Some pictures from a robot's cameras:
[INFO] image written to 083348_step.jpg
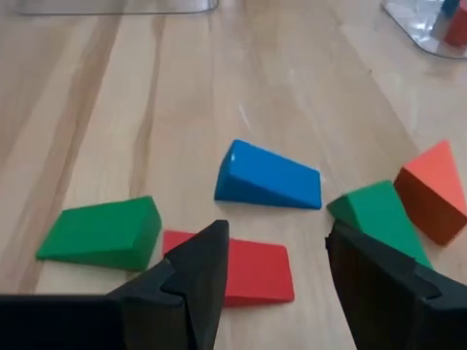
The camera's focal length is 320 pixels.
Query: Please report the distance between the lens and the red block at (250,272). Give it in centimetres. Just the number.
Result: 14.8
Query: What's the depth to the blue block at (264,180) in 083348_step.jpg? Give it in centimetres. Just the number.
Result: 17.9
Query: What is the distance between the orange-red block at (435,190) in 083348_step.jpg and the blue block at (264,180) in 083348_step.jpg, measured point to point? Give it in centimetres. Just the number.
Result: 8.8
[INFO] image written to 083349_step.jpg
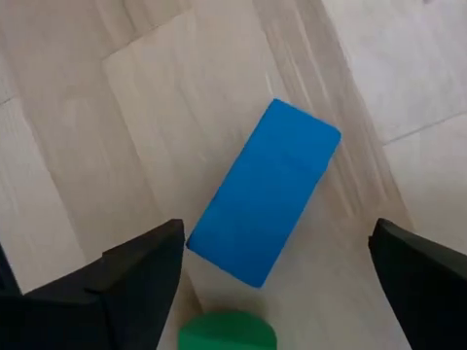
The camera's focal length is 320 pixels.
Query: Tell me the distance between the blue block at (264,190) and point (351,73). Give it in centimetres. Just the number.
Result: 5.3
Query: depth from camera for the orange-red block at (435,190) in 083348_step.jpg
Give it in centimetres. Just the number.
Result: 15.4
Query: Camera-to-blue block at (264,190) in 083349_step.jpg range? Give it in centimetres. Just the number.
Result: 10.8
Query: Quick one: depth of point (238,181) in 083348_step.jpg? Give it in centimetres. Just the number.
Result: 17.5
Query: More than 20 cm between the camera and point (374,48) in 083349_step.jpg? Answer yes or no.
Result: no
